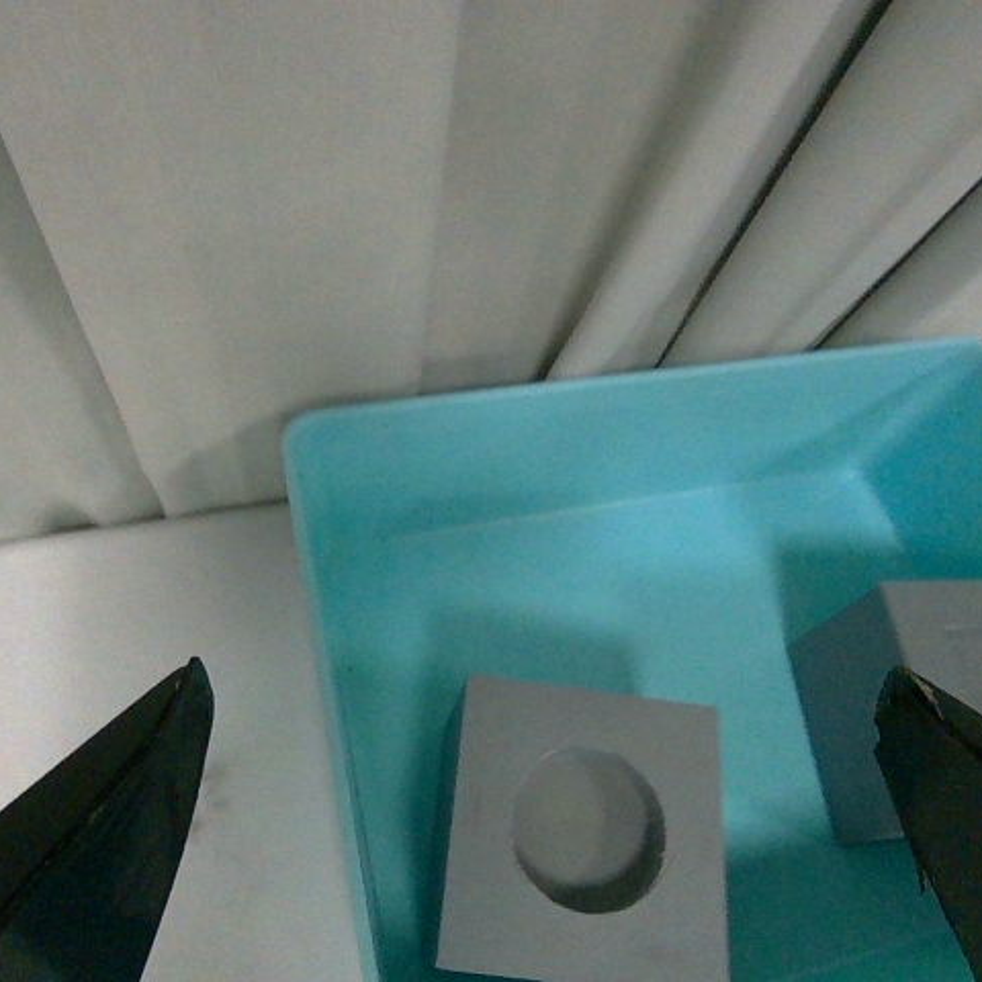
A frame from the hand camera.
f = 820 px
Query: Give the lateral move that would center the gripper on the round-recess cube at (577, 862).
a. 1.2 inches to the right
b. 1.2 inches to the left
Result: a
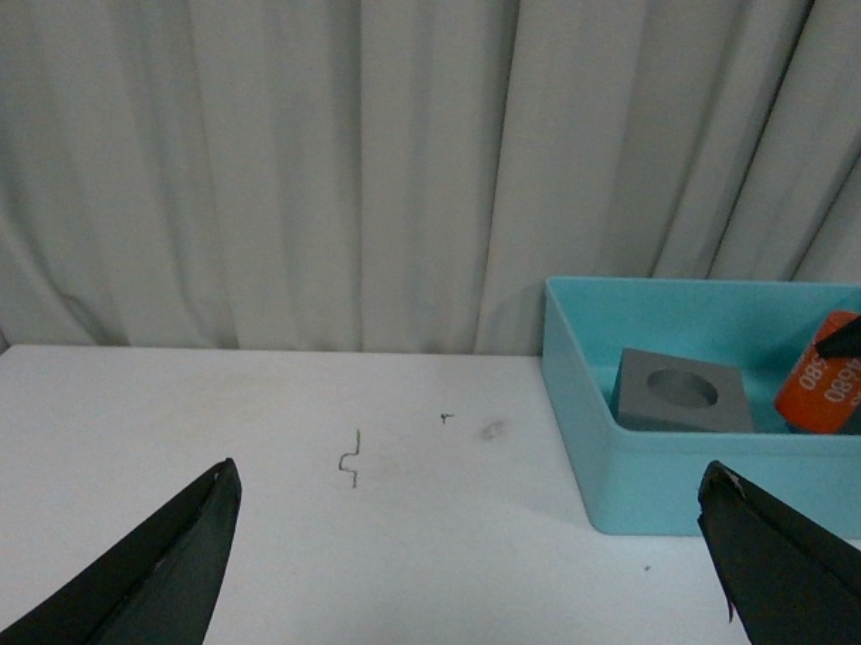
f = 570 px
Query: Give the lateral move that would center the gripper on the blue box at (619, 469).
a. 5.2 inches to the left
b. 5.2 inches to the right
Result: b
